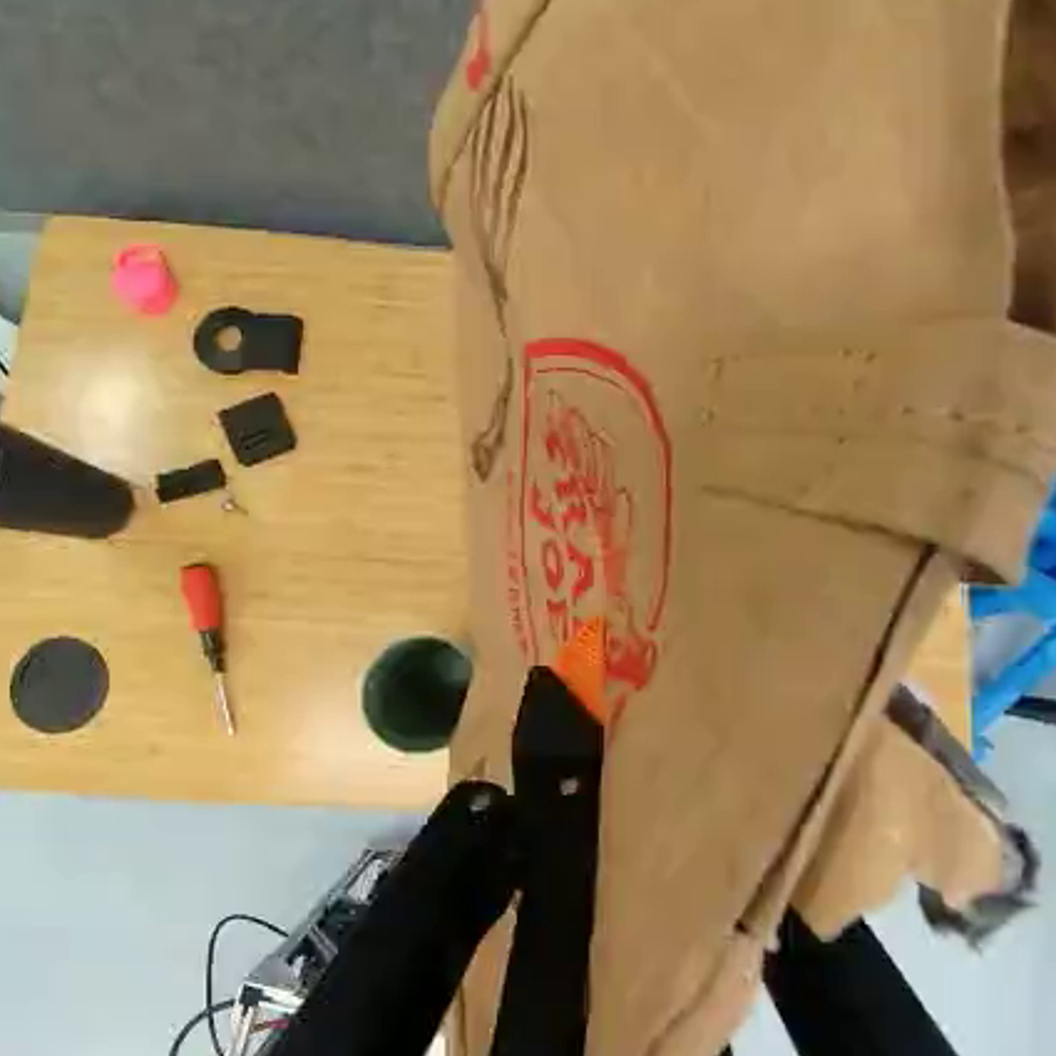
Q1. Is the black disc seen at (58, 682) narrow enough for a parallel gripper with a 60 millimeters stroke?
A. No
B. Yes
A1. A

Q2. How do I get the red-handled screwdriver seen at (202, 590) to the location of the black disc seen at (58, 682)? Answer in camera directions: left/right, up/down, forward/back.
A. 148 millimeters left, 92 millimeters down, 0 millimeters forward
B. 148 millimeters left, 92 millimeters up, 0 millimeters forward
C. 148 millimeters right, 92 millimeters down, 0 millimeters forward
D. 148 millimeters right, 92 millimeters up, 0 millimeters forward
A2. A

